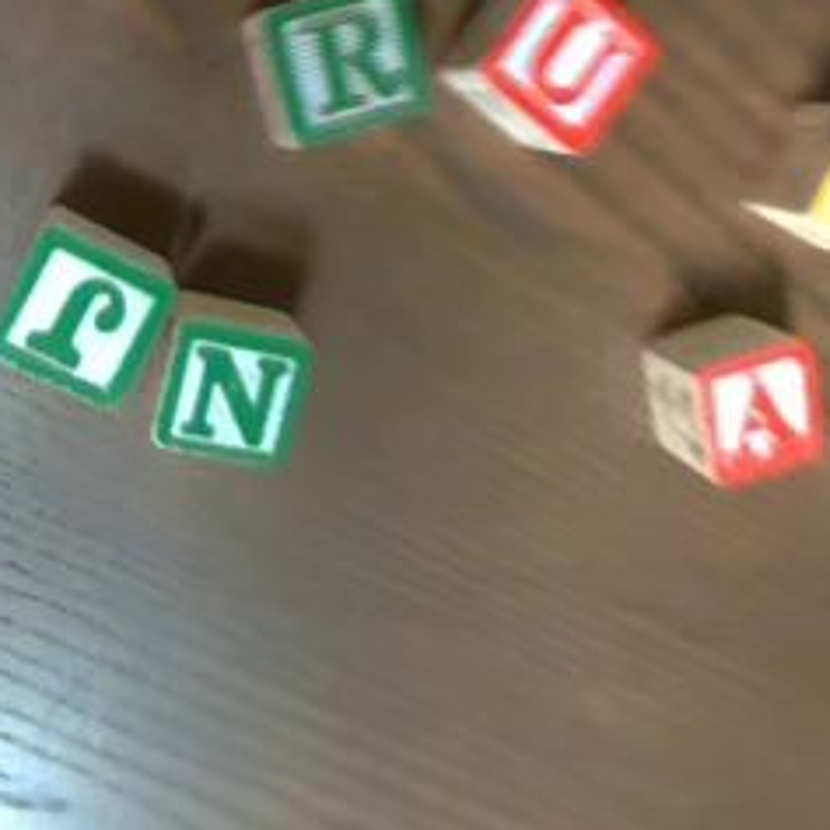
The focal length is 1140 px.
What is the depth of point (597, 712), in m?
0.320
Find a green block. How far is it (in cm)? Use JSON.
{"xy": [92, 299], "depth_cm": 23.2}
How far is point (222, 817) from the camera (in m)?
0.302
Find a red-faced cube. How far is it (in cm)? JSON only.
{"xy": [733, 372], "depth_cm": 26.9}
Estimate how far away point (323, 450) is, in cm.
28.3
